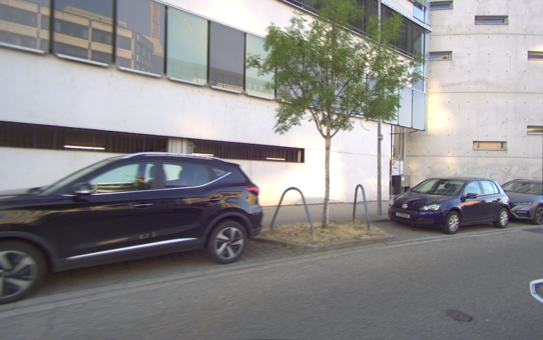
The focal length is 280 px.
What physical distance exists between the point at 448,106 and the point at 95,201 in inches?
807

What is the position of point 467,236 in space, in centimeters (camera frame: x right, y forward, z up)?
(472, 677, -151)

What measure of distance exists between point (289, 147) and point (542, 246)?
28.3 ft

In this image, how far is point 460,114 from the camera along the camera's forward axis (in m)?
18.1

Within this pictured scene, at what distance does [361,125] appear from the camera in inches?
554

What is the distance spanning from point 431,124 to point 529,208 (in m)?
10.1

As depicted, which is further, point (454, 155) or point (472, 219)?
point (454, 155)

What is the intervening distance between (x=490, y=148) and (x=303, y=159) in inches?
555

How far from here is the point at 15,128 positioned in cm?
806

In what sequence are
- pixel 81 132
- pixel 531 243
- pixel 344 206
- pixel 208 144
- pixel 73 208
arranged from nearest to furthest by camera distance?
pixel 73 208 → pixel 531 243 → pixel 81 132 → pixel 344 206 → pixel 208 144

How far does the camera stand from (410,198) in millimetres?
7633

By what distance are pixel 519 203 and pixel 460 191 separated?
364 cm

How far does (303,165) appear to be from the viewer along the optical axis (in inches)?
470

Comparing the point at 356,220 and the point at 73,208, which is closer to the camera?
the point at 73,208

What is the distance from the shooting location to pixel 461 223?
8.34 meters

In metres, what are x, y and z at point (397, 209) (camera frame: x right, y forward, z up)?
(3.42, 7.70, -1.00)

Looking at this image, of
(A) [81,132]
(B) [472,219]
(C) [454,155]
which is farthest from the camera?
(C) [454,155]

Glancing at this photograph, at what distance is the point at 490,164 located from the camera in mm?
17912

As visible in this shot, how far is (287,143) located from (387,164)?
9056 mm

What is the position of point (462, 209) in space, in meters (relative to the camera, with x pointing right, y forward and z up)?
(5.15, 7.57, -0.98)

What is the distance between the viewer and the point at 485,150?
1795 cm

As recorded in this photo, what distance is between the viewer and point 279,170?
36.8ft
